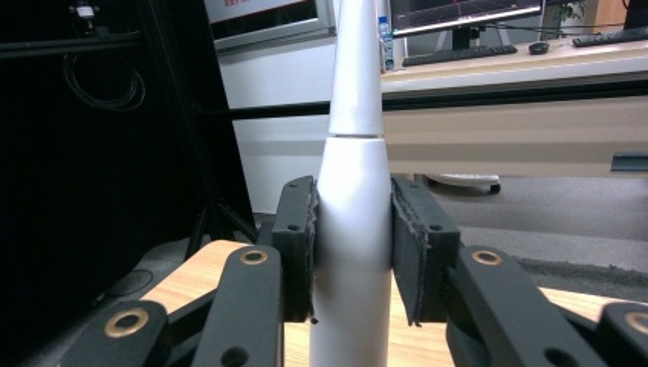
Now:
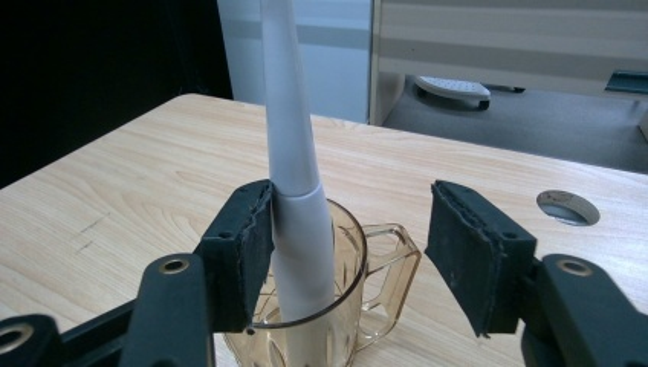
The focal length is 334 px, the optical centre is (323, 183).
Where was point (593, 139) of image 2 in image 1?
[616, 213]
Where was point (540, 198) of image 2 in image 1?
hidden
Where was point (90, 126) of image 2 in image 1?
[122, 253]
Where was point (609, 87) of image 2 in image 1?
[614, 169]
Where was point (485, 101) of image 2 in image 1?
[495, 185]
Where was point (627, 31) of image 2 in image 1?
[614, 119]
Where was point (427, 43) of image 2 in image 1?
[429, 145]
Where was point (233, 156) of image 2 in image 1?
hidden
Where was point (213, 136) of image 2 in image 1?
hidden
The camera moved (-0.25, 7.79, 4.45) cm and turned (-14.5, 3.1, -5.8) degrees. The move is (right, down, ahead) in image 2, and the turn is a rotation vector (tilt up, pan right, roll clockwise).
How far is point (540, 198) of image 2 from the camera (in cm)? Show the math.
Match in image 1: hidden, so can't triangulate
Depth by eye ≈ 32.4 cm
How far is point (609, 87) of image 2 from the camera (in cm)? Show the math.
Match in image 1: (614, 169)
Lens distortion: small
Without the rotation = (614, 169) rotated by (14.5, -3.1, 5.8) degrees = (596, 113)
Shift in y = 113 - 87 = 26 px
Pixels from centre = 113 - 183 = -70 px
Depth = (focal length · move down - pixels from centre · move ahead) / shift = (334 · 7.79 - (-70) · 4.45) / 26 = (2601.86 - (-311.5)) / 26 = 2913.36 / 26 = 112.1 cm
